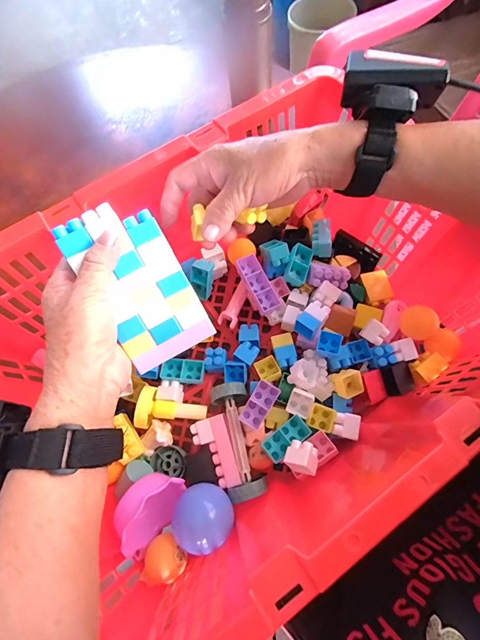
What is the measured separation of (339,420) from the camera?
334mm

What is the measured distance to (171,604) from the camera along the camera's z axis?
0.262 metres

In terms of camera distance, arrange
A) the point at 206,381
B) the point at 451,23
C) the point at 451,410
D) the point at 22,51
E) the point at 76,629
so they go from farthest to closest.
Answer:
the point at 22,51 > the point at 451,23 > the point at 206,381 > the point at 451,410 > the point at 76,629

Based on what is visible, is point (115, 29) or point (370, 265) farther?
point (115, 29)

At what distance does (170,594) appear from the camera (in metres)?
0.289

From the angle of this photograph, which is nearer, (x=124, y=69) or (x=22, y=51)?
(x=124, y=69)

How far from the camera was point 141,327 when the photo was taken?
0.879 feet

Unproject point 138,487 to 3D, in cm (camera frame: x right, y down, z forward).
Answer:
(-9.6, 15.8, 31.8)

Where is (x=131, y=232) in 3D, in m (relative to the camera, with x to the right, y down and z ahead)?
(-0.082, -0.066, 0.257)

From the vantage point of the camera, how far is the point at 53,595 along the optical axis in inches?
6.73

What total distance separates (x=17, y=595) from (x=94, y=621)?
1.89 inches

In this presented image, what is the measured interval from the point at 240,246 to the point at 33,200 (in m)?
0.345

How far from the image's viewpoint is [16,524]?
17.8 centimetres

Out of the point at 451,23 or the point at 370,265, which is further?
the point at 451,23

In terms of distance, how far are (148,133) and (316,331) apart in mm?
434

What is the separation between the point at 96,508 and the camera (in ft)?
0.689

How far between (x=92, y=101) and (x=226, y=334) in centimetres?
51.0

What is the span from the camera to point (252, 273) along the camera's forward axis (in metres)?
0.401

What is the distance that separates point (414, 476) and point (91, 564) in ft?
0.665

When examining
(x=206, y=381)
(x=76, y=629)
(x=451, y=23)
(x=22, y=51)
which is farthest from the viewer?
(x=22, y=51)

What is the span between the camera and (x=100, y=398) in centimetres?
22.3

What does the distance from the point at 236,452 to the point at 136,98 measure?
596 millimetres

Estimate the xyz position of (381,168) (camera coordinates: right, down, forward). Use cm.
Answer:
(10.6, -11.4, 25.4)
